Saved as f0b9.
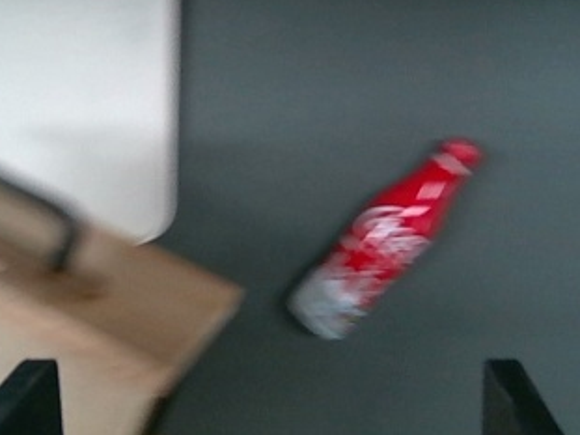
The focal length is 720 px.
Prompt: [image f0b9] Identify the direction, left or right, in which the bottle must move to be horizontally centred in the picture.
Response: left

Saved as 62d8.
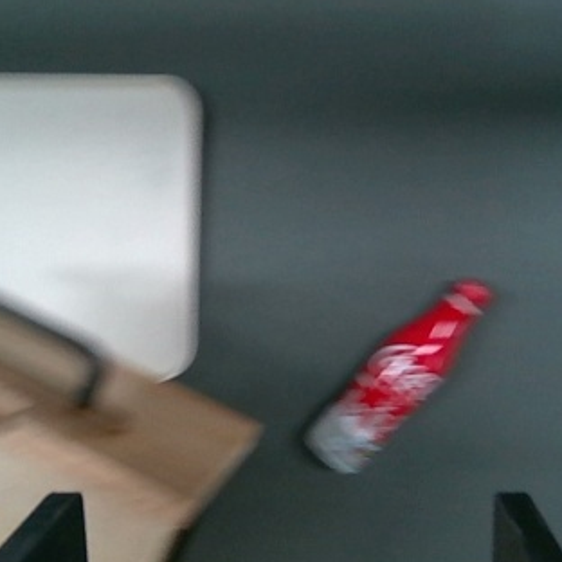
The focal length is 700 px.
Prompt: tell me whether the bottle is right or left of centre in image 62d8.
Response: right

